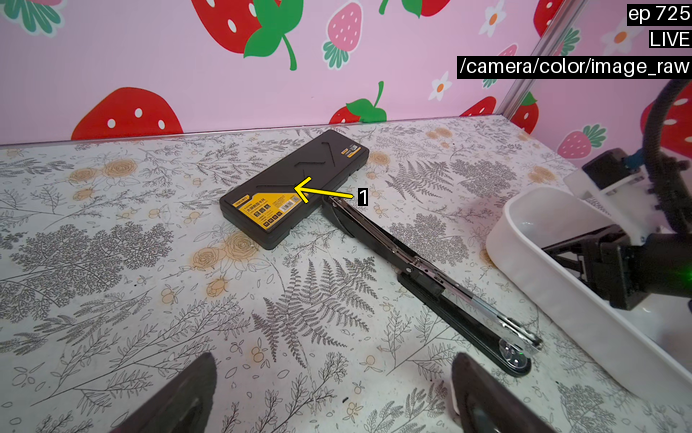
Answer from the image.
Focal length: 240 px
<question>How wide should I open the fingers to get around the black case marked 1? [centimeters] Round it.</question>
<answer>about 9cm</answer>
